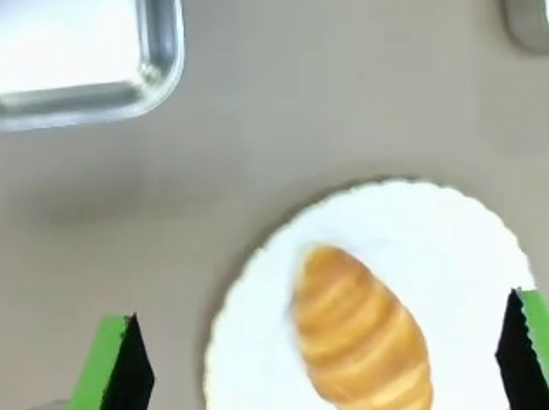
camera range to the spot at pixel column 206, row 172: 33 cm
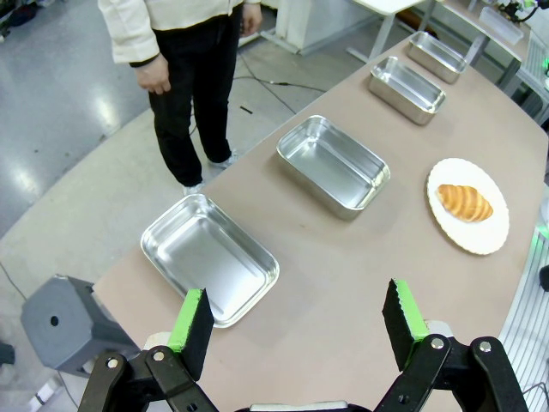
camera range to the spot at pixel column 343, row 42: 227 cm
